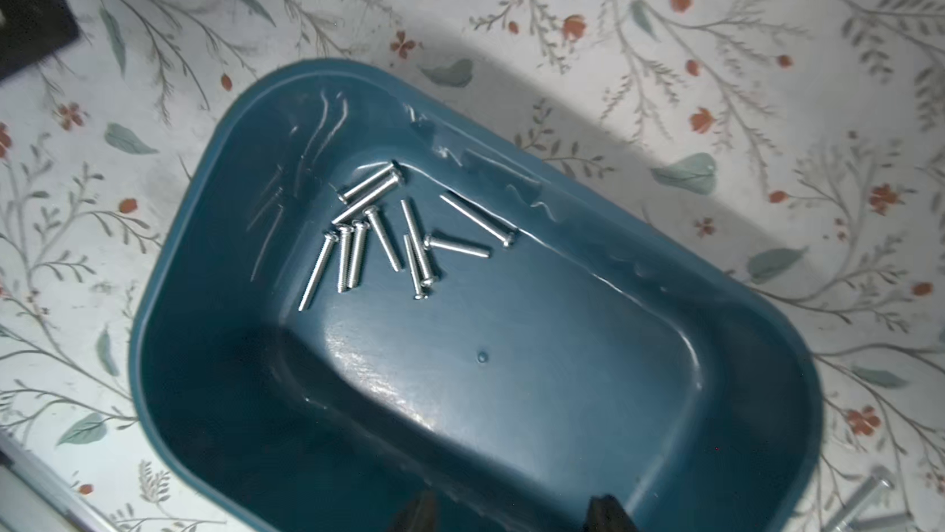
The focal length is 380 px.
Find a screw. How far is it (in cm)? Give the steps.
Position in the image: (330, 237)
Edge pixels: (305, 308), (333, 232)
Span in the image = sqrt((333 - 305)^2 + (308 - 232)^2) = 81 px
True span ≈ 4.2 cm
Distance = focal length * true span / span in the image = 380 * 4.2 / 81 = 19.7 cm
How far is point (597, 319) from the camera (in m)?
0.200
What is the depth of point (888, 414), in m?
0.199
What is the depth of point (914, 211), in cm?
19.2
